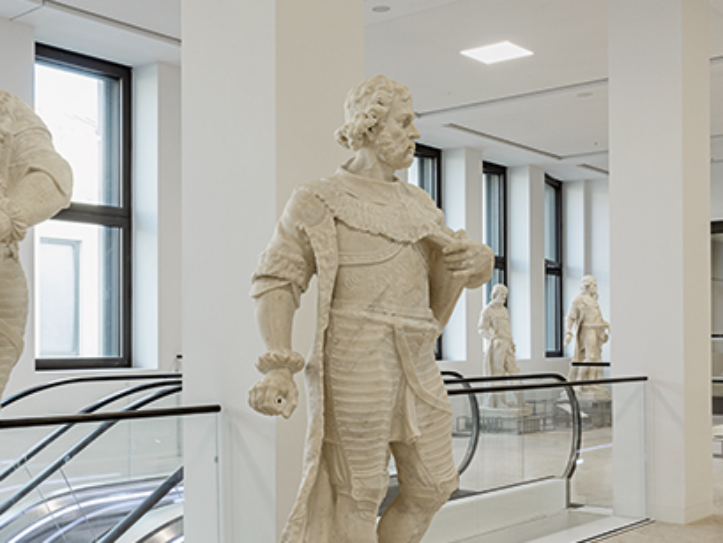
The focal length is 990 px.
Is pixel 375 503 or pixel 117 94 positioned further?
pixel 117 94

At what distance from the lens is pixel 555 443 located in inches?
281

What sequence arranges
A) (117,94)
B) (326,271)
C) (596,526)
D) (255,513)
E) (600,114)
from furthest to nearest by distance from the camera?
(600,114) > (117,94) > (596,526) > (255,513) > (326,271)

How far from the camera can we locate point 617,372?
7.34 metres

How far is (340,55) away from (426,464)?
1934mm

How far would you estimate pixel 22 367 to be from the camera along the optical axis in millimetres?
8737

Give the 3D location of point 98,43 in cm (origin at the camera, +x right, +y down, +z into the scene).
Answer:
(-261, -226, 980)

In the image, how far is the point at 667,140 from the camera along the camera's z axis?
23.3 feet

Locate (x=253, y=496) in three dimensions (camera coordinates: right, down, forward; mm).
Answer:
(-416, 869, 3781)

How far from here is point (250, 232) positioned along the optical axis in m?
3.88

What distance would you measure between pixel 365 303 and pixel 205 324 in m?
1.34

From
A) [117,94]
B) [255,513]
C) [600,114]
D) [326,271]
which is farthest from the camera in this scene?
[600,114]

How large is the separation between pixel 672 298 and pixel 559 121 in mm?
7680

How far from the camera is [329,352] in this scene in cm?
286

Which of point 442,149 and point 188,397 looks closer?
point 188,397

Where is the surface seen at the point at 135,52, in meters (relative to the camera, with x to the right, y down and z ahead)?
(-2.32, -2.24, 10.13)

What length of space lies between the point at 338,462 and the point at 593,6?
735 cm

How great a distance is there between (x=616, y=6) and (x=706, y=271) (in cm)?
199

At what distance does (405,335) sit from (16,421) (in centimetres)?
131

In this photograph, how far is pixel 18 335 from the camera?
8.16 ft

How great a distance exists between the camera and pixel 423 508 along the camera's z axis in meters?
3.03

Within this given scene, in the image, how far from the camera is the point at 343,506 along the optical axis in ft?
9.54

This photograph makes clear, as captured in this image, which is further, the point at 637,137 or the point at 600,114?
the point at 600,114
